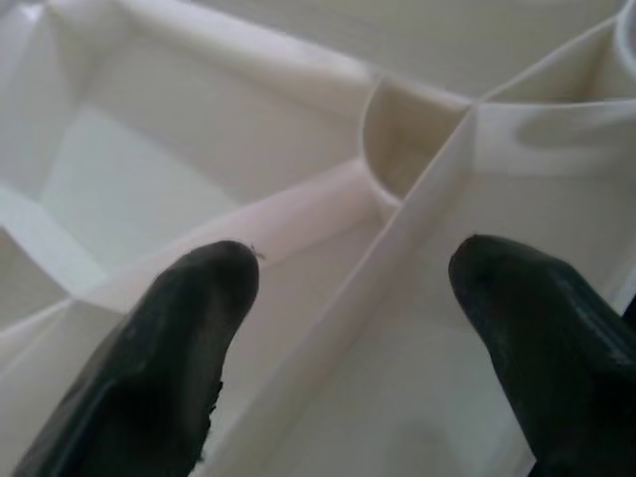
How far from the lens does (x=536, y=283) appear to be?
0.230ft

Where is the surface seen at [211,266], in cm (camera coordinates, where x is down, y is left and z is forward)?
(0.5, 2.2, 8.0)

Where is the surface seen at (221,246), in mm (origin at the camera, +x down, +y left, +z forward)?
(2, 23, 91)

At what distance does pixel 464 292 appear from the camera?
9.5cm

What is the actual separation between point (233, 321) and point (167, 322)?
0.080 ft

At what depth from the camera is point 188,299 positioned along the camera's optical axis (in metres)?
0.068

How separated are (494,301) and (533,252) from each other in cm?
1.2

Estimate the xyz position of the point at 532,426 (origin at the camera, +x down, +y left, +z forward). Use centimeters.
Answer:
(3.3, -3.7, 7.0)

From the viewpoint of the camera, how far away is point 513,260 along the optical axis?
0.256 ft

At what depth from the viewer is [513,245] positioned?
84 mm

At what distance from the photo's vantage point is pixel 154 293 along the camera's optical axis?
0.228ft

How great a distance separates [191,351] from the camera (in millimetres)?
64

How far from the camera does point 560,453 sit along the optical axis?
6.4 centimetres

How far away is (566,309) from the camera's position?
0.209 feet
